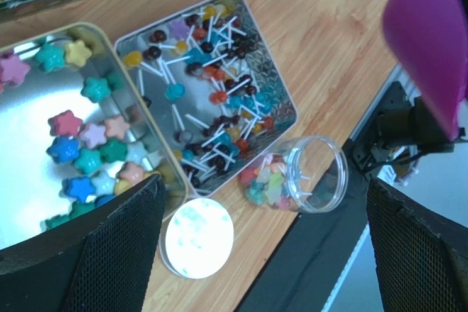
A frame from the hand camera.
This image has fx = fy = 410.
(1) Looking at the image, how far left or right of the fingertips is the round lid (inches)? Round it.
Solution: left by 3
(2) how far do the fingers have to go forward to get to the purple scoop at column 426, row 29
Report lengths in inches. Round it.
Solution: 4
(3) Sideways, where's the purple scoop at column 426, row 29 compared to the fingertips (inches)? Round it.
Solution: right by 3
(4) Find the distance between the round lid and the camera. Report lengths in inches. Round it.
Solution: 17
